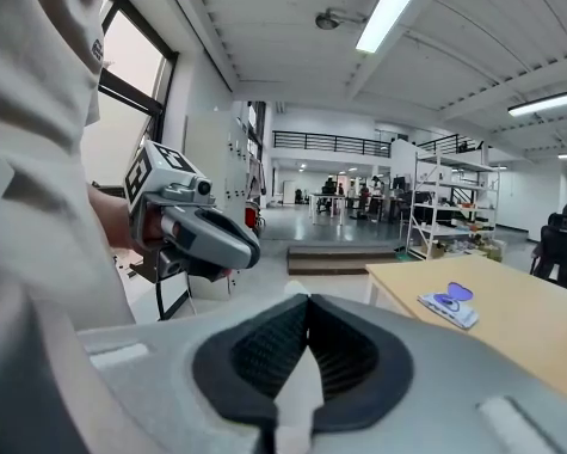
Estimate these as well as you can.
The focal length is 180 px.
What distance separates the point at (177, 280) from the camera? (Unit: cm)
172 cm

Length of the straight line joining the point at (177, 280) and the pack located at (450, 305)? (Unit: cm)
210 cm

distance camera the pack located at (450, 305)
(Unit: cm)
47 cm

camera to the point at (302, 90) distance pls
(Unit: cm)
246 cm

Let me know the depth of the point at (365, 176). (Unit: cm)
501 cm

